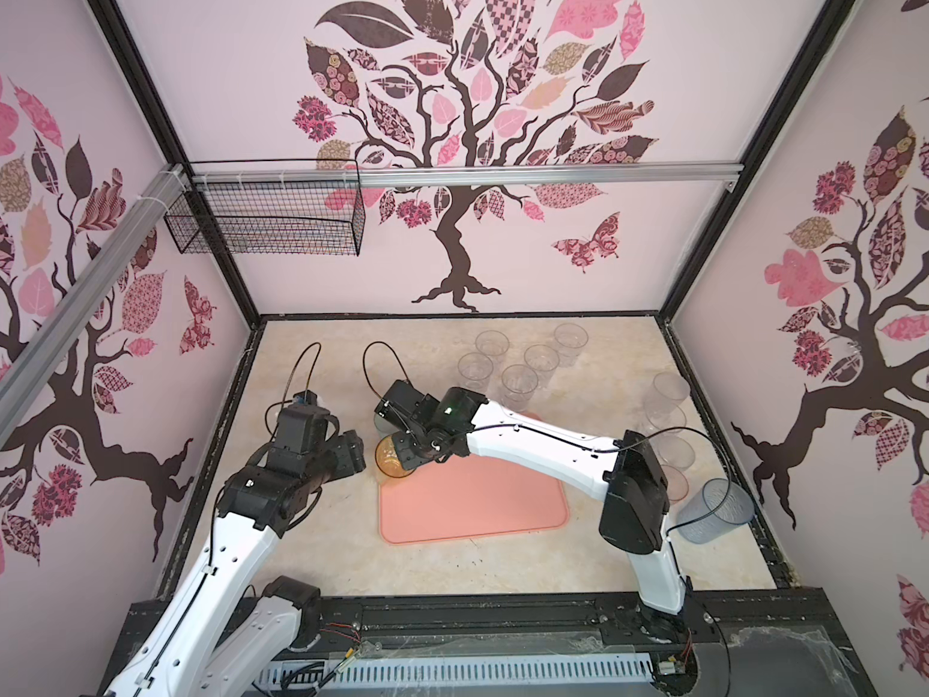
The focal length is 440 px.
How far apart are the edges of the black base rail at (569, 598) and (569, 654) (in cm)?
8.6
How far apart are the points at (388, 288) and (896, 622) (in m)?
1.158
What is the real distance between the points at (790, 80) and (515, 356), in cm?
75.7
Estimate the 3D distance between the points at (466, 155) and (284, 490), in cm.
76.2
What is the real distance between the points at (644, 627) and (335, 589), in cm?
54.0
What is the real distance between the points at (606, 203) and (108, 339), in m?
1.052
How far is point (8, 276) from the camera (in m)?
0.563
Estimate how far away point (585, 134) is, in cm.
89.7
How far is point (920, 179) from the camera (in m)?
0.617
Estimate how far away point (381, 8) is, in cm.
72.5
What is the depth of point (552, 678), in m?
0.714
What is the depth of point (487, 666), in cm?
72.3
